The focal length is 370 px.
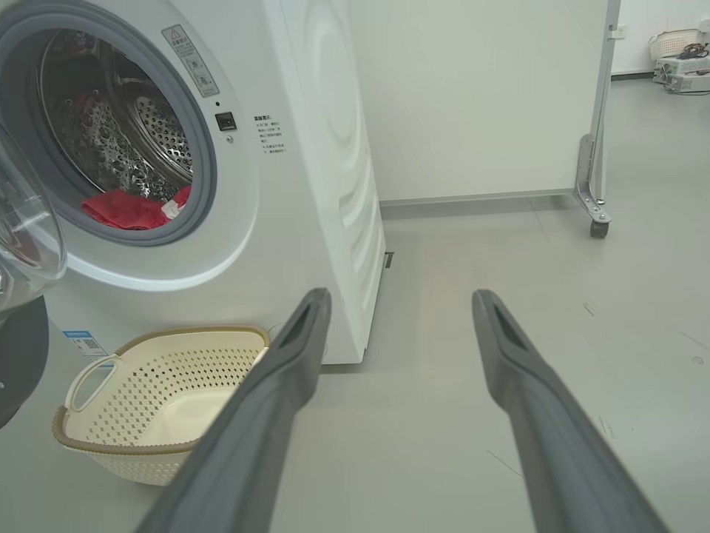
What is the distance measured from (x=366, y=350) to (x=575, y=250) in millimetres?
600

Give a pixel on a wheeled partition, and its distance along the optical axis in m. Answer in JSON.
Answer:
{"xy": [597, 147], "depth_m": 0.937}

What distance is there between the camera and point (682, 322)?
0.629m

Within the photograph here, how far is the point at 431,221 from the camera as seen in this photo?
45.29 inches

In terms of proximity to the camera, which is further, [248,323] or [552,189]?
[552,189]

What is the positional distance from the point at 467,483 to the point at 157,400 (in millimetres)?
549

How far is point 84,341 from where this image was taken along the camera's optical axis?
72.7 cm

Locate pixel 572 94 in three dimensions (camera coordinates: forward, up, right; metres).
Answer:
(0.877, 0.425, 0.535)

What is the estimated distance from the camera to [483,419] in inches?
21.62

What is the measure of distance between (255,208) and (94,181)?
0.314 meters

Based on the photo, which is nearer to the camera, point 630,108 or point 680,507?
point 680,507

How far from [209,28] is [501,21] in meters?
0.706

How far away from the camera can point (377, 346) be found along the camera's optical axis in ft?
2.398

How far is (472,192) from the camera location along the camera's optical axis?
3.479 feet

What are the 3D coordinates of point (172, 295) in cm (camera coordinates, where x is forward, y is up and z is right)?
(62.2, -4.8, -29.8)

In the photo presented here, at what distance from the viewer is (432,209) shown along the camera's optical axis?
1223 millimetres

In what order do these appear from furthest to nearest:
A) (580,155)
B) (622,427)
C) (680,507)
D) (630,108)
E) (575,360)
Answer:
(630,108) → (580,155) → (575,360) → (622,427) → (680,507)

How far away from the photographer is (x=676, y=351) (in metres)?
0.579
